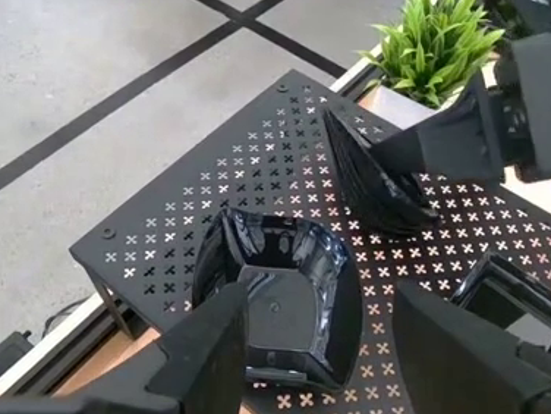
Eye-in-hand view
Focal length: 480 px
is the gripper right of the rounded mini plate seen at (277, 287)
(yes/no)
Yes
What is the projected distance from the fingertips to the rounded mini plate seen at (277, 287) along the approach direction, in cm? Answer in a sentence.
To be level with the rounded mini plate seen at (277, 287), the gripper must still advance 13.5 centimeters.
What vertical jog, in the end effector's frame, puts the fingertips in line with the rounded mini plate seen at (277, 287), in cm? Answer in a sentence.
The up/down move of the end effector in its own frame that lines it up with the rounded mini plate seen at (277, 287) is 6.4 centimeters down.
